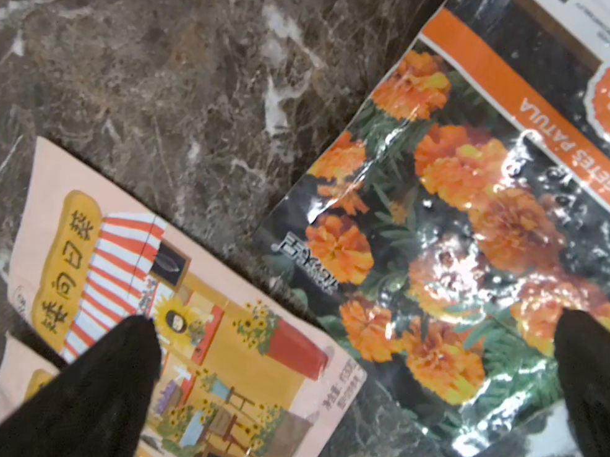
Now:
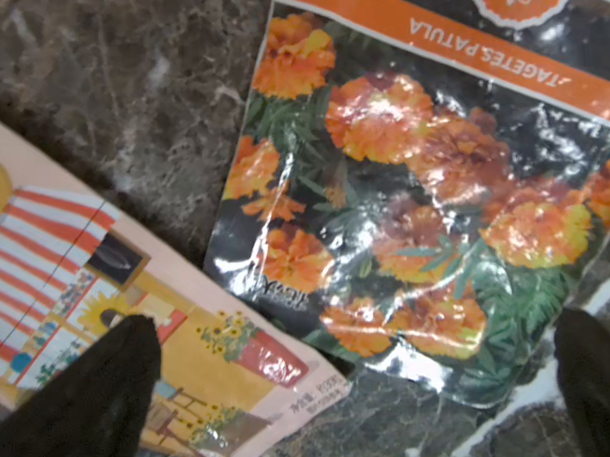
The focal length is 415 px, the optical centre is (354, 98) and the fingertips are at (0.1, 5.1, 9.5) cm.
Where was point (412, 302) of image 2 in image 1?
[424, 331]
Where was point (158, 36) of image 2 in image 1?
[190, 127]
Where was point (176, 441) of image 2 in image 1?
[239, 449]
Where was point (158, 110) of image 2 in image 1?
[196, 180]
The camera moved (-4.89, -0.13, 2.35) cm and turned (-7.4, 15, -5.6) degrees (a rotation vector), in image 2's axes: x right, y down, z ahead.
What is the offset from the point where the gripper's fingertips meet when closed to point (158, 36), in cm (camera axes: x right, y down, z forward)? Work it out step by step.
Same point in image 1: (190, 127)
Lens distortion: small
Without the rotation = (190, 127) rotated by (7.4, -15, 5.6) degrees = (46, 49)
Disparity in x = 46 - 158 = -112 px
Pixels from centre = 46 - 354 = -308 px
Depth = (focal length * move right - pixels from centre * move ahead) / disparity = (415 * (-4.89) - (-308) * 2.35) / (-112) = (-2029.35 - (-723.8)) / (-112) = -1305.55 / (-112) = 11.7 cm
Right of the camera: about -5.5 cm
Down from the camera: about -1.6 cm
Offset = (right, down, depth) - fingertips = (-5.5, -1.6, 11.7) - (0.1, 5.1, 9.5) = (-5.6, -6.7, 2.2) cm
Between the fingers? no
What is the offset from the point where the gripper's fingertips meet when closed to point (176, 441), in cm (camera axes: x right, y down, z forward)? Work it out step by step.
Same point in image 1: (239, 449)
Lens distortion: small
Without the rotation = (239, 449) rotated by (7.4, -15, 5.6) degrees = (95, 383)
Disparity in x = 95 - 176 = -81 px
Pixels from centre = 95 - 354 = -259 px
Depth = (focal length * move right - pixels from centre * move ahead) / disparity = (415 * (-4.89) - (-259) * 2.35) / (-81) = (-2029.35 - (-608.65)) / (-81) = -1420.7 / (-81) = 17.5 cm
Right of the camera: about -7.5 cm
Down from the camera: about 13.5 cm
Offset = (right, down, depth) - fingertips = (-7.5, 13.5, 17.5) - (0.1, 5.1, 9.5) = (-7.6, 8.4, 8.0) cm
Between the fingers? no
